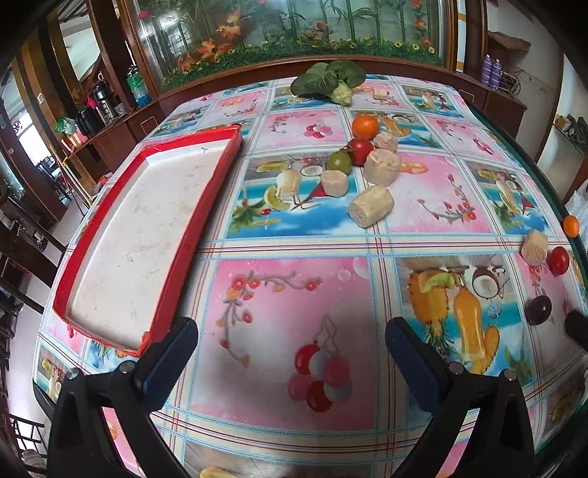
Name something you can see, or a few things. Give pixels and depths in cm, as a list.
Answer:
- leafy vegetable (327, 81): 30.7 cm
- red tomato (361, 152): 20.6 cm
- table (423, 243): 16.5 cm
- green fruit (339, 161): 20.4 cm
- red tray (191, 235): 17.5 cm

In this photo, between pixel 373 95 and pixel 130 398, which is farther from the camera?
pixel 373 95

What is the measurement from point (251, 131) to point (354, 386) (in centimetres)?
35.2

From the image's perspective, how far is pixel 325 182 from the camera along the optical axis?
19.4cm

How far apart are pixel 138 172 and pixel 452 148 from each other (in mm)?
492

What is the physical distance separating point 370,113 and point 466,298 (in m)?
0.319

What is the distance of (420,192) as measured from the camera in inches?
7.70

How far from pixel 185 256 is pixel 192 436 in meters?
0.138

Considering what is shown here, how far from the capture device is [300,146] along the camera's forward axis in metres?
0.263

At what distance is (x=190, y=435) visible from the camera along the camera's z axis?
105 millimetres

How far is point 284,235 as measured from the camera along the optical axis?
0.189 meters

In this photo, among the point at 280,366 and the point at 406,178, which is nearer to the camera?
the point at 280,366

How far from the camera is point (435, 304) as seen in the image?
0.136 metres

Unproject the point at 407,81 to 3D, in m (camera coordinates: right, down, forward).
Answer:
(0.274, -0.404, 0.364)

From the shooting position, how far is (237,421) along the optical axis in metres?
0.112

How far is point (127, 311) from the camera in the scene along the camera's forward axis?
0.540 ft

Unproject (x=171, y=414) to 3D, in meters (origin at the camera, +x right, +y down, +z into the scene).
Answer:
(-0.085, 0.115, 0.114)

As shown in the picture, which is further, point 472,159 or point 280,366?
point 472,159
